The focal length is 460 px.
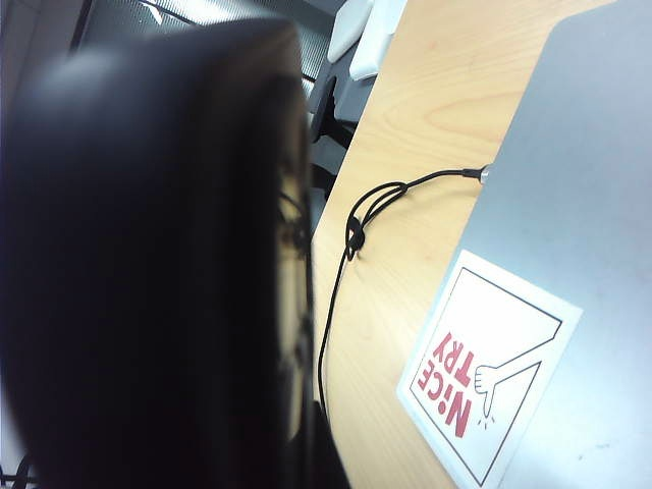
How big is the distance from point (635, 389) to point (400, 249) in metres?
0.241

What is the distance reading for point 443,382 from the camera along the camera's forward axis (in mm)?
237

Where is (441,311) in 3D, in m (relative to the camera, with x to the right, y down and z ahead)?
(0.061, 0.038, 0.258)

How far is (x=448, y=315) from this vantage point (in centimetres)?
25.0

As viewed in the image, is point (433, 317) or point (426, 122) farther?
point (426, 122)

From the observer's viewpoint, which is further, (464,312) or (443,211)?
(443,211)

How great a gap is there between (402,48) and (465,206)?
317 millimetres

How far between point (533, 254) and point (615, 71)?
8.3 centimetres

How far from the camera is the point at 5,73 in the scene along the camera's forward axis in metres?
3.908

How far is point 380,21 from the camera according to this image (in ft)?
6.993

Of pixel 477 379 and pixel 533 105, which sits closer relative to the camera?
pixel 477 379

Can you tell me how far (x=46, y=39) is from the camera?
13.124 feet

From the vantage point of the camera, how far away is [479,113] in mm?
333

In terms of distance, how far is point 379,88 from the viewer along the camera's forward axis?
58.5 centimetres

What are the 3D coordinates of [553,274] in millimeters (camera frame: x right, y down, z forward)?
(91, 13, 191)

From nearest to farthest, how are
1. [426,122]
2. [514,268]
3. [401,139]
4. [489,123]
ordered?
[514,268]
[489,123]
[426,122]
[401,139]

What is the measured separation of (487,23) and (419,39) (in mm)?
151

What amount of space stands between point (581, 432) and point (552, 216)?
3.49 inches

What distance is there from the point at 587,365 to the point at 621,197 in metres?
0.063

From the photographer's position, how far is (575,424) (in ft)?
0.529

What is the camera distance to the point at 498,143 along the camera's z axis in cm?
29.8

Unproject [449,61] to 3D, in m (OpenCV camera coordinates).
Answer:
(0.104, -0.160, 0.411)

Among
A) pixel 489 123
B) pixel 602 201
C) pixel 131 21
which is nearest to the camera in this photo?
pixel 602 201
